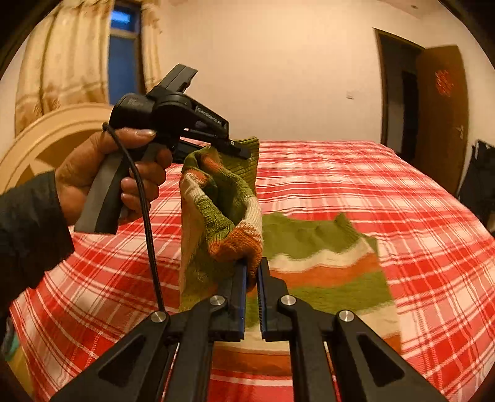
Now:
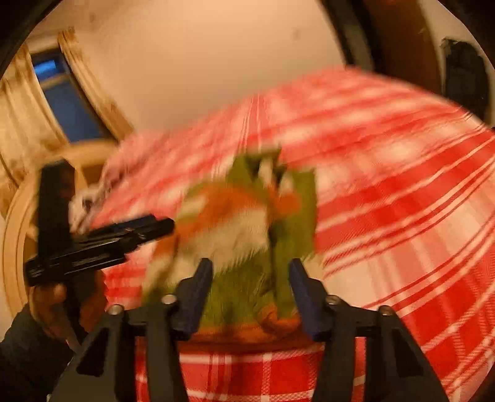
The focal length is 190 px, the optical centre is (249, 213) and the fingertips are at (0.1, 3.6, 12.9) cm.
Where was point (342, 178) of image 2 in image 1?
[394, 250]
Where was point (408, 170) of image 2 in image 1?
[436, 257]
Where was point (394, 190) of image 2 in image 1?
[427, 269]
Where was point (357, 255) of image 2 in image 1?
[406, 307]
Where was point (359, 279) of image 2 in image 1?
[408, 321]
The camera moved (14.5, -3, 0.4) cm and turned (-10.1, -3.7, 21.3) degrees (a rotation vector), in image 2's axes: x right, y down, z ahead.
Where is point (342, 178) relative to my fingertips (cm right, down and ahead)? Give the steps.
Match in image 1: (394, 250)
Lens distortion: too large to triangulate
Depth by eye ≈ 23.9 cm
Right of the camera ≈ 12.8 cm
Down from the camera ≈ -4.8 cm
From the fingertips = (right, down, depth) - fingertips = (12.8, -4.8, 23.9) - (0.1, 3.6, 12.9) = (12.7, -8.4, 11.0) cm
Between the fingers? no
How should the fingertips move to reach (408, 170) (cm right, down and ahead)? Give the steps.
Match in image 1: (436, 257)
Lens distortion: too large to triangulate
Depth by eye ≈ 19.1 cm
Right of the camera ≈ 22.1 cm
Down from the camera ≈ -5.9 cm
From the fingertips = (right, down, depth) - fingertips = (22.1, -5.9, 19.1) - (0.1, 3.6, 12.9) = (22.0, -9.5, 6.2) cm
Between the fingers? no
